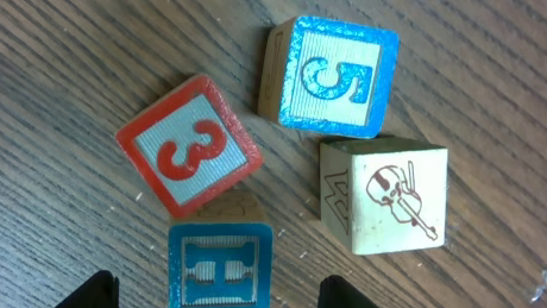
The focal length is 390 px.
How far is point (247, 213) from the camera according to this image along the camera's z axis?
0.117 m

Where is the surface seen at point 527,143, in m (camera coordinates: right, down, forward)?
(0.098, -0.004, 0.161)

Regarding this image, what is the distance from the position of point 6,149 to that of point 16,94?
1.9cm

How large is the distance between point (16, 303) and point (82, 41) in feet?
0.316

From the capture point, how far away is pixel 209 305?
0.111 meters

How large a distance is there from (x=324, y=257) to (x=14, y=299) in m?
0.115

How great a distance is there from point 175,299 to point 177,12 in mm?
89

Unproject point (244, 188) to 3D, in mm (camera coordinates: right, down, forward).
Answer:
(-11, 12, 139)

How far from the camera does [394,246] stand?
120 mm

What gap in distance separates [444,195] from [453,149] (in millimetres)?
40

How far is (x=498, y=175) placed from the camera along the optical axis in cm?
16.1

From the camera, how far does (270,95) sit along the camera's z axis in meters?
0.116

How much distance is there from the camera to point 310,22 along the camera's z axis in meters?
0.102

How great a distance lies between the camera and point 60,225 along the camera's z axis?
126 millimetres

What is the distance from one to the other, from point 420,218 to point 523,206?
0.073 m

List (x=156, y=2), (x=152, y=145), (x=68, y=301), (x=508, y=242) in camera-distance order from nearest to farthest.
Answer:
(x=68, y=301), (x=152, y=145), (x=156, y=2), (x=508, y=242)

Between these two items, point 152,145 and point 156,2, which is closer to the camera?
point 152,145

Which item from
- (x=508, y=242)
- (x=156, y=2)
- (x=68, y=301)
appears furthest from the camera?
(x=508, y=242)

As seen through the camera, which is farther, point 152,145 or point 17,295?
point 17,295

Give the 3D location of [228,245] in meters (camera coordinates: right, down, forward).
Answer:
(-0.013, 0.026, 0.108)

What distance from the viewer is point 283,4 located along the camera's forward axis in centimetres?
12.9

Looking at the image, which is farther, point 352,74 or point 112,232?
point 112,232

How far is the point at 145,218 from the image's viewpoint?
13.3cm
